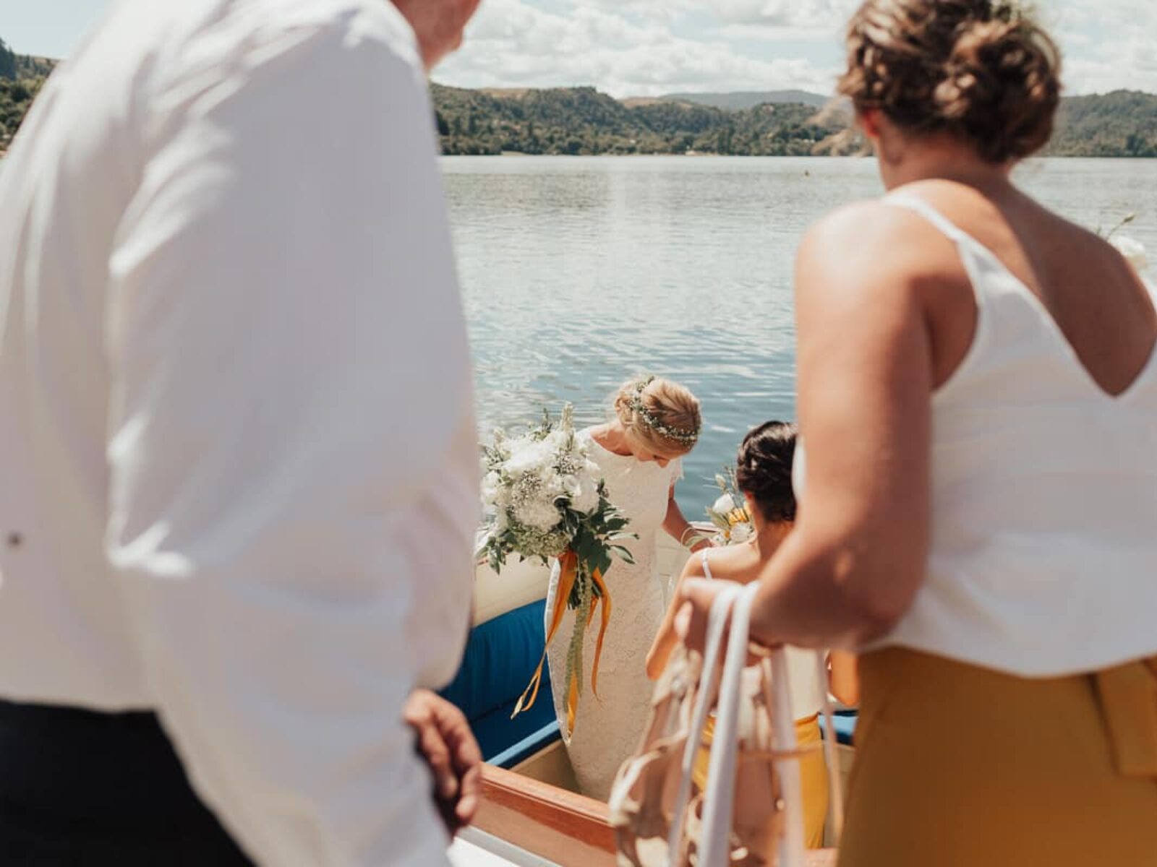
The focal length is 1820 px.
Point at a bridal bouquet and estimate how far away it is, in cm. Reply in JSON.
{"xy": [554, 527], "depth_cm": 412.1}
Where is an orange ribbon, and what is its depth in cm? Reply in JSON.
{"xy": [551, 633], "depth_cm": 426.0}
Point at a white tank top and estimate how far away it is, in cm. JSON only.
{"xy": [1051, 498], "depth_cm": 212.9}
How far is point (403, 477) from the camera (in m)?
1.861
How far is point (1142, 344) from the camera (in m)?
2.196
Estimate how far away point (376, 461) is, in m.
1.847
